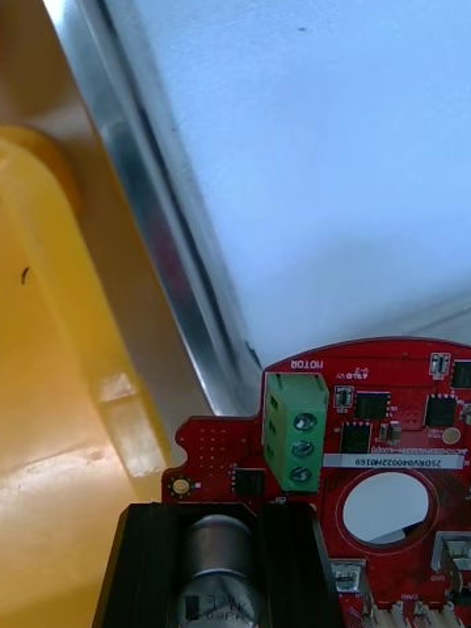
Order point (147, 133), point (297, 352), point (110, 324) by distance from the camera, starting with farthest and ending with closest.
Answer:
1. point (297, 352)
2. point (147, 133)
3. point (110, 324)

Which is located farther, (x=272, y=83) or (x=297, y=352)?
(x=297, y=352)

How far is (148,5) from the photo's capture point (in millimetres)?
174

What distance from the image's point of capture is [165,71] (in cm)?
18.4

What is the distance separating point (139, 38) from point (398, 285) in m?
0.154

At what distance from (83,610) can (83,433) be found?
0.393ft

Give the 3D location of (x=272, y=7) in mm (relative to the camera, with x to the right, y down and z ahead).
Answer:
(14, -113, 182)

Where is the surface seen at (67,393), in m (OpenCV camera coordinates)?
(-0.077, 0.036, 0.237)

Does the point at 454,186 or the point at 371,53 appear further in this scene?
the point at 454,186

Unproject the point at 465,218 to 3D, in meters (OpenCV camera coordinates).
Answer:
(0.105, -0.044, 0.235)

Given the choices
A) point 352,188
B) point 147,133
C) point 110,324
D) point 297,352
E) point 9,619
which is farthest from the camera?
point 9,619

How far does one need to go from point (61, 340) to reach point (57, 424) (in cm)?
4.4

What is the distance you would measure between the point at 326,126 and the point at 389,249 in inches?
2.52

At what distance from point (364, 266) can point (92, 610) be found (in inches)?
9.50

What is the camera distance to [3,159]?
12.9 centimetres

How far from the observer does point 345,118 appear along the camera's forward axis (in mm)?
205

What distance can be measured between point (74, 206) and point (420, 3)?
6.07 inches

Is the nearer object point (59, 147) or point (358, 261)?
point (59, 147)

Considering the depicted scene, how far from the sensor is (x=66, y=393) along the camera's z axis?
23.7 centimetres

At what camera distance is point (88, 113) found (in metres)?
0.188

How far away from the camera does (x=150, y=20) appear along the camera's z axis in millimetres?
176

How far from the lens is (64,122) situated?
0.188 m

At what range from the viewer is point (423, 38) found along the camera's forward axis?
7.76 inches
